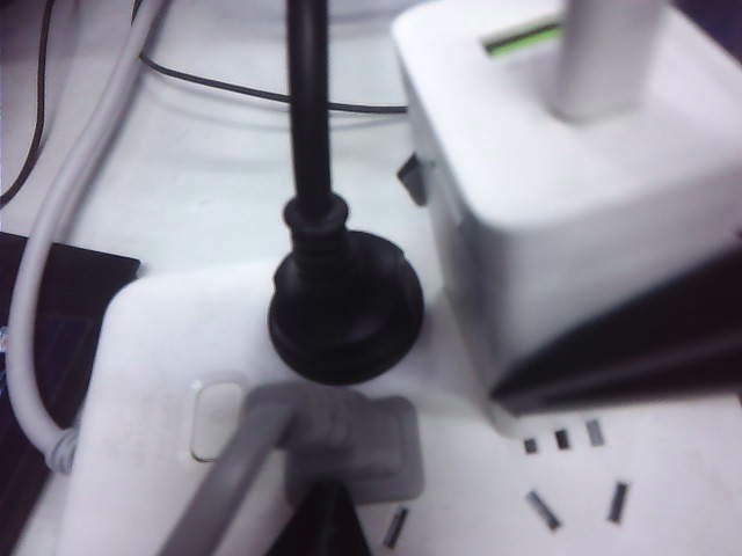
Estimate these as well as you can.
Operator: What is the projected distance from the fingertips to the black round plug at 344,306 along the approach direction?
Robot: 2.3 centimetres
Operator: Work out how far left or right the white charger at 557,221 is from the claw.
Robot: Right 2.7 centimetres
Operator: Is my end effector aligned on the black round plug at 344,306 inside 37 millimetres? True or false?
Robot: True
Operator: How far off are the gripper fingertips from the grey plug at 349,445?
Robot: 0.9 centimetres
